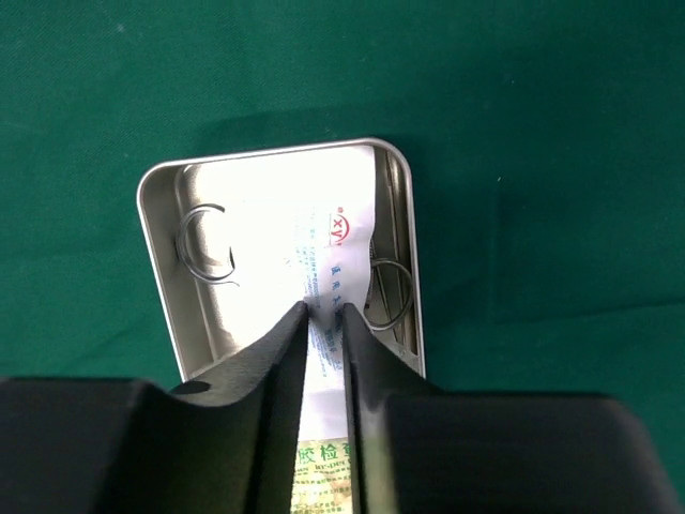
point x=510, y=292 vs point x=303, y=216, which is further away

point x=510, y=292

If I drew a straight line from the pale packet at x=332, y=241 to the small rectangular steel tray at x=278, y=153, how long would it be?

1.4 inches

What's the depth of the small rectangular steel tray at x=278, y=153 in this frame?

5.5 inches

